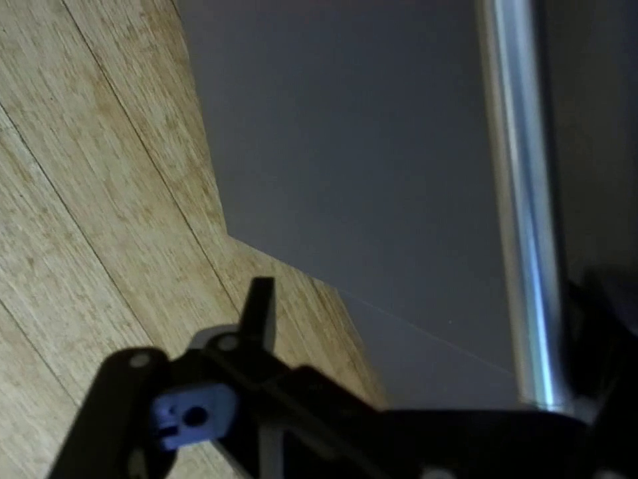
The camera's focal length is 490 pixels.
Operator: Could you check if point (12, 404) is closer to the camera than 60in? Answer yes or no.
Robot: Yes
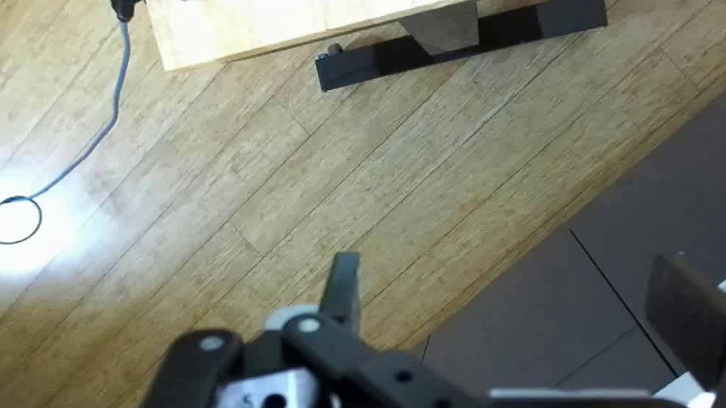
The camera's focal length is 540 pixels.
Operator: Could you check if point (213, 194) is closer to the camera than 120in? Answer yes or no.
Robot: Yes
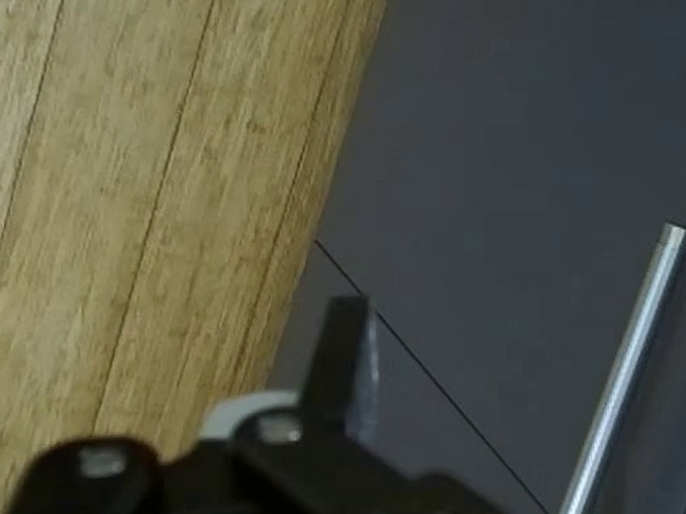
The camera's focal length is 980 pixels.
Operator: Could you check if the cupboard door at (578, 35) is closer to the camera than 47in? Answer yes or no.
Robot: Yes
